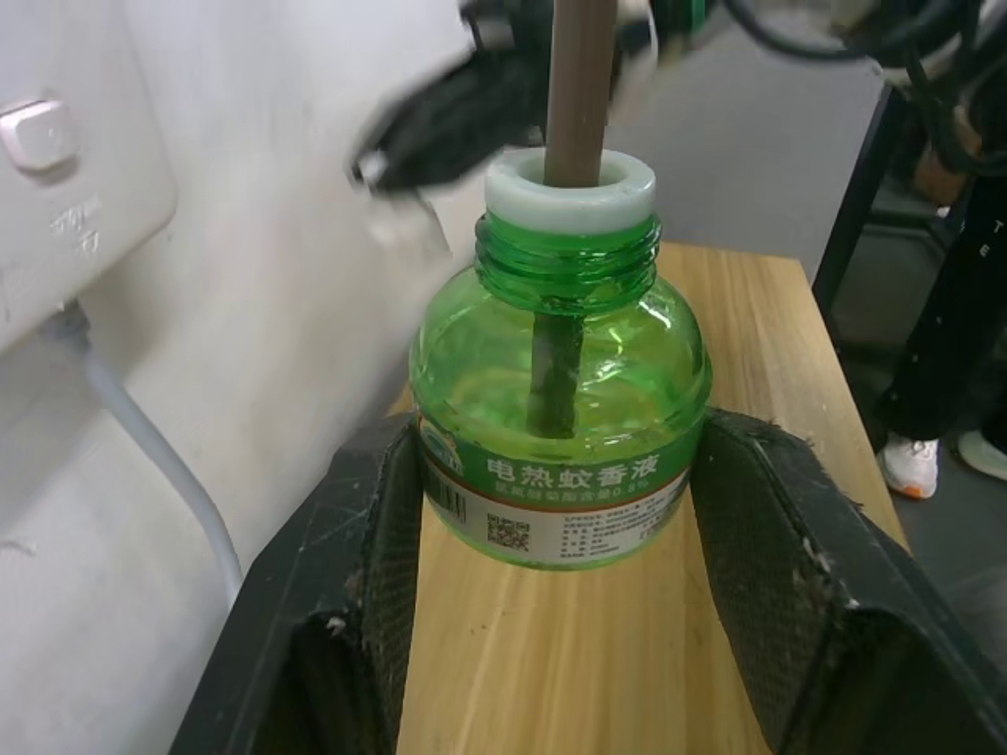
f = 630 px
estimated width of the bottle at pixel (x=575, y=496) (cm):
4.0
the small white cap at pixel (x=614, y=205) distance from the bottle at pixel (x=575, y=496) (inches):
1.4
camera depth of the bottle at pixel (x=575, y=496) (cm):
7.7
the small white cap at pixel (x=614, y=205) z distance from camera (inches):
2.7
